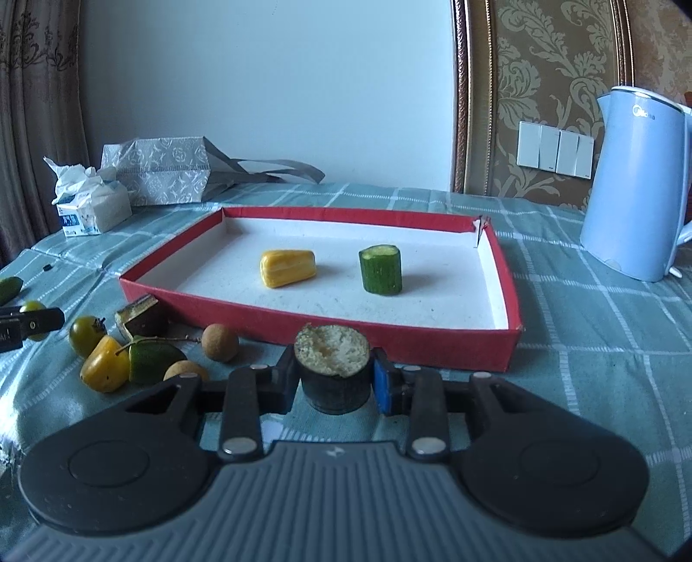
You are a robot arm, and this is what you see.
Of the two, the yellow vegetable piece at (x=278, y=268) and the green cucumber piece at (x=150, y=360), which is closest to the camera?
The green cucumber piece.
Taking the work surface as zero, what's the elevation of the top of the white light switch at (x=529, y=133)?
About 5.3 inches.
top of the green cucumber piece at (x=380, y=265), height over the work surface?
About 1.5 inches.
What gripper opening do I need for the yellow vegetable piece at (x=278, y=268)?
About 1.1 inches.
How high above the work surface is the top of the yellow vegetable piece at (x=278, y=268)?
About 1.2 inches.
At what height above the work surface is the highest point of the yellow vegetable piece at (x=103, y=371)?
About 1.0 inches.
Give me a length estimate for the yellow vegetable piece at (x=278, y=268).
About 1.9 inches.
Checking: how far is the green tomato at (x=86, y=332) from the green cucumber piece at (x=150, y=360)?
About 3.0 inches.
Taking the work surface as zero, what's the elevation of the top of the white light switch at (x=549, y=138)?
About 5.3 inches.
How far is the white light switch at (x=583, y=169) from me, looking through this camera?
About 18.7 inches.
